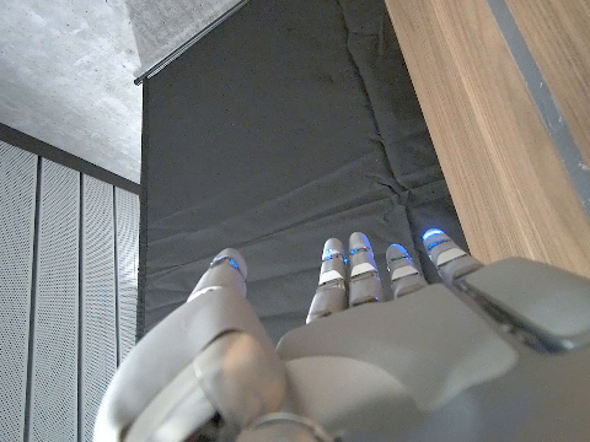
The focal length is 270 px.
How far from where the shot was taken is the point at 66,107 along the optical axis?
4.380ft

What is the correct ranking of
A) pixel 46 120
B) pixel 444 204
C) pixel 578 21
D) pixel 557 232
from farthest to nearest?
1. pixel 46 120
2. pixel 444 204
3. pixel 557 232
4. pixel 578 21

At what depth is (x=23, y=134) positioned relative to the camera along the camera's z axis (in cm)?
147.9

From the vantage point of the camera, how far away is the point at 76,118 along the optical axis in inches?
55.47

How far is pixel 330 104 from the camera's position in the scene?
2.322 feet

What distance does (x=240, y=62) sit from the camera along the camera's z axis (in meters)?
0.91

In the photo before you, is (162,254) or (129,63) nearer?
(162,254)

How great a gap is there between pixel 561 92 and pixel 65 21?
138.5 cm

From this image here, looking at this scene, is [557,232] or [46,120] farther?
[46,120]

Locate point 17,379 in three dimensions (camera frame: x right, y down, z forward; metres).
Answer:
(-1.196, 0.632, 1.129)

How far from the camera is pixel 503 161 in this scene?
0.29m

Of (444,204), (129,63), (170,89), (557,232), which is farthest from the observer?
(129,63)

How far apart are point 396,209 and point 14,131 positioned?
6.368 feet

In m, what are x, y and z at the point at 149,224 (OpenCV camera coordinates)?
(-0.481, 0.011, 0.892)

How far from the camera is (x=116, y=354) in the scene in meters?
1.56

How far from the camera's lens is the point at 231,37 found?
960 mm

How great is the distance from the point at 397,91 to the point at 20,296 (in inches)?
68.46

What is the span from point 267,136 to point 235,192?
0.17 meters

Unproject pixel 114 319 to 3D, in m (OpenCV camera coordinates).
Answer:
(-1.100, 0.557, 1.622)

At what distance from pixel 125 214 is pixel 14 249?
2.354ft

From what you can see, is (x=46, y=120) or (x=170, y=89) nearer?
(x=170, y=89)

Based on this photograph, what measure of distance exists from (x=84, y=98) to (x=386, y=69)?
4.552ft

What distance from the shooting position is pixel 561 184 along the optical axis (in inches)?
8.54
